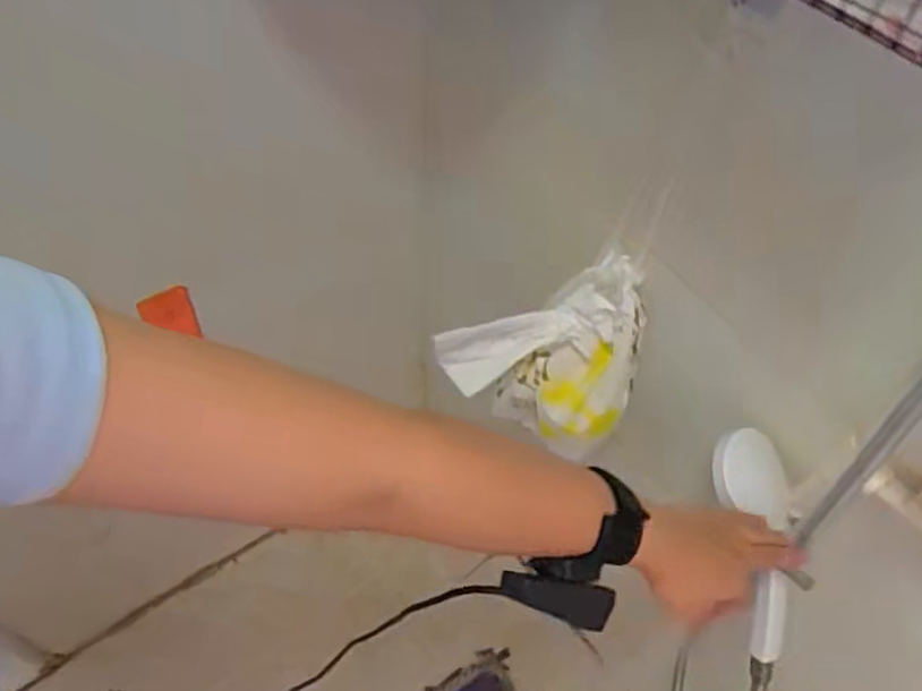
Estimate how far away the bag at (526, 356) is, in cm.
72.6
